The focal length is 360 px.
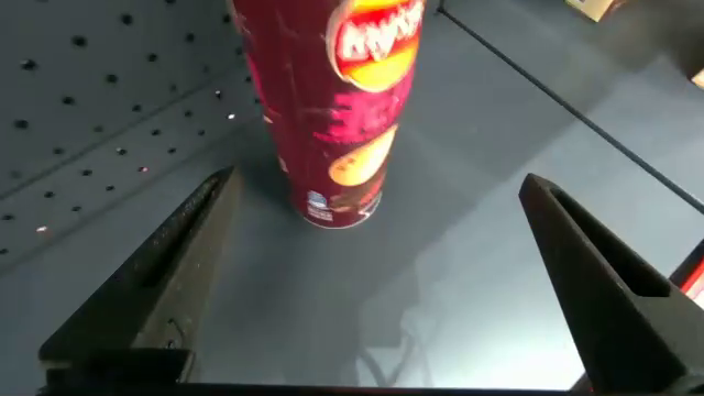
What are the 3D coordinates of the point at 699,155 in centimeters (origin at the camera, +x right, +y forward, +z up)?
(25.6, 26.1, 3.7)

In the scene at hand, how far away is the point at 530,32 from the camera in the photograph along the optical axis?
0.302 m

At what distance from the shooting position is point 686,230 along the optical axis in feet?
0.776

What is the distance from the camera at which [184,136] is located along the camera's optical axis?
0.244 metres

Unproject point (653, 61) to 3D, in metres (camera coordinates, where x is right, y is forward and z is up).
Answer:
(0.255, 0.297, 0.122)

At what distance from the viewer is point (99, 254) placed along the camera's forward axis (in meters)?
0.225

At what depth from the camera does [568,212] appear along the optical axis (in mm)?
106

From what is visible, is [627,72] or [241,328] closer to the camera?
[241,328]

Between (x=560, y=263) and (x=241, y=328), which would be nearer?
(x=560, y=263)

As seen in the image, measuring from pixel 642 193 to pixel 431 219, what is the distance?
0.151 metres

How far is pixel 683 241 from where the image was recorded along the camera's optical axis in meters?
0.233

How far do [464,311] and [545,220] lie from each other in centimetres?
11.8

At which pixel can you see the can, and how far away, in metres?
(342,121), 0.140 metres

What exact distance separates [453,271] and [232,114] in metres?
0.185

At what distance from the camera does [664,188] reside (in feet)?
0.816

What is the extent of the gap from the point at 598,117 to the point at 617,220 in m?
0.085

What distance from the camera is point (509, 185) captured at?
245 millimetres

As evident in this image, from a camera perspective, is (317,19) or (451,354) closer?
(317,19)
